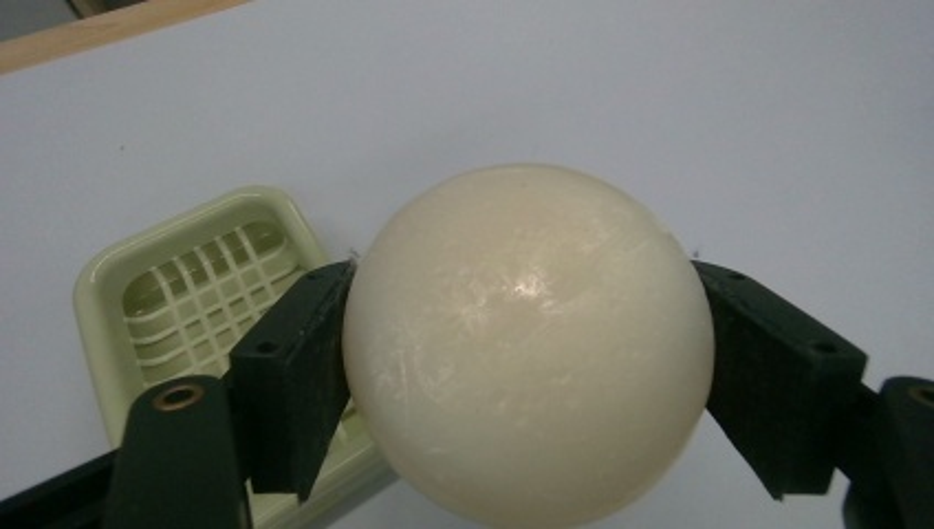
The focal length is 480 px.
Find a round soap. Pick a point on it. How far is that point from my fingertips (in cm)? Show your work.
Where the fingertips would meet: pixel (507, 296), depth ≈ 11.4 cm
Round soap: pixel (529, 331), depth ≈ 7.2 cm
Forward = object depth − fingertip depth = 7.2 − 11.4 = -4.2 cm
Right of the fingertips ≈ 0.0 cm
Down from the fingertips ≈ 0.3 cm
Straight-line distance = √(forward² + right² + down²) = √((-4.2)² + 0.0² + 0.3²) = 4.2 cm
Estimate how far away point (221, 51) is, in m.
0.283
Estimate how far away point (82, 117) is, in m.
0.256
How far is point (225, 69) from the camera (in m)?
0.276
